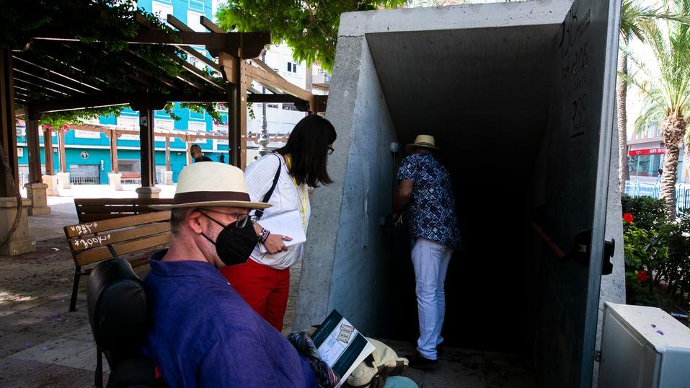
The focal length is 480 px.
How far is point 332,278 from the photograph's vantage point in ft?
11.1

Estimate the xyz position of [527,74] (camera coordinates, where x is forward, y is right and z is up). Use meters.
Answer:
(4.25, 1.63, 1.06)

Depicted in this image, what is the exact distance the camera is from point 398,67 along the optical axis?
4.32 metres

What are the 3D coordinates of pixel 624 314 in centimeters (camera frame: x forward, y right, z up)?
(219, 132, -57)

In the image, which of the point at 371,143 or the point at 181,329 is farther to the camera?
the point at 371,143

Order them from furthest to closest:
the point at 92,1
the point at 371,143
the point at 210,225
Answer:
the point at 92,1 → the point at 371,143 → the point at 210,225

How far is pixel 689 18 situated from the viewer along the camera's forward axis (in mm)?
11691

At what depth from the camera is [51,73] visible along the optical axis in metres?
10.8

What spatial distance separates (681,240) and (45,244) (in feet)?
31.8

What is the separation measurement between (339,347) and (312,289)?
1426 millimetres

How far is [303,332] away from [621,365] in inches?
58.1

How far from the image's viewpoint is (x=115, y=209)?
640 cm

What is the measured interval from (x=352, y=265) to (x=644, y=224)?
5.13m

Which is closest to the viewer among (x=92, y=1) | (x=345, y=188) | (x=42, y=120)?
(x=345, y=188)

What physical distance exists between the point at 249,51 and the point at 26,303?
4.98 metres

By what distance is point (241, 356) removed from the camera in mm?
1328

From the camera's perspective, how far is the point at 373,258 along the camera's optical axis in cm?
469

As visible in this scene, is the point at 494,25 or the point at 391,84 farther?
the point at 391,84

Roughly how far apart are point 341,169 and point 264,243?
996mm

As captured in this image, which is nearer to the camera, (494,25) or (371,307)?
(494,25)

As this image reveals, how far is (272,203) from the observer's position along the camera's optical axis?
288cm

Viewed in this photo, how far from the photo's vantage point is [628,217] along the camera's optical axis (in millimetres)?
5232

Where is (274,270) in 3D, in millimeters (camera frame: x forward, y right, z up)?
(2884, -428, -467)
